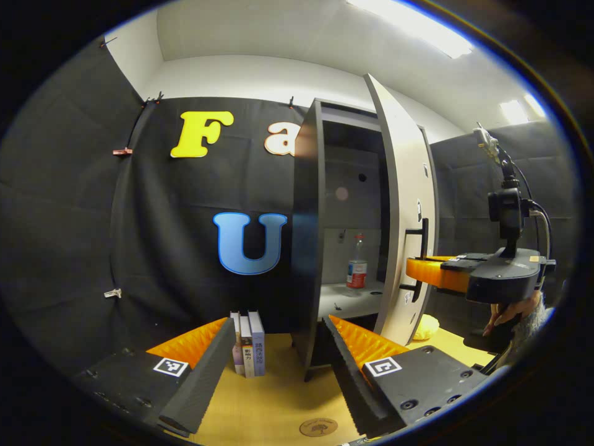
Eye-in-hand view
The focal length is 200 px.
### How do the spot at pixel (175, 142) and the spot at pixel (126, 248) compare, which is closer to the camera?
the spot at pixel (126, 248)

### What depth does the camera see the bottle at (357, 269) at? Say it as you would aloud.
sixty centimetres

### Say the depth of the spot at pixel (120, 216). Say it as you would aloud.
sixty-two centimetres

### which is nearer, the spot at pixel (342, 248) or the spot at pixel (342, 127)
the spot at pixel (342, 127)

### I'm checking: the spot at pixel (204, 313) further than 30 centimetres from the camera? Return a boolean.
true

